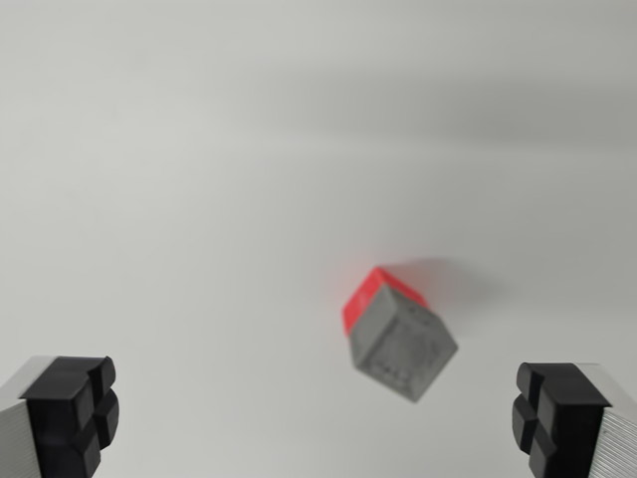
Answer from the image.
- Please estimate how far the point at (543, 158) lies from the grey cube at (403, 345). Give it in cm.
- 20.6cm.
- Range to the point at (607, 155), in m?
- 0.430m.
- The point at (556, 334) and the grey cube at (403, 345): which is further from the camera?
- The point at (556, 334).
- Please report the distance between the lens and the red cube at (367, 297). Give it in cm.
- 41.8cm.
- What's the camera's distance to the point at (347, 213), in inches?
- 17.2in.
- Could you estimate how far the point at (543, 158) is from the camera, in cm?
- 42.9cm.
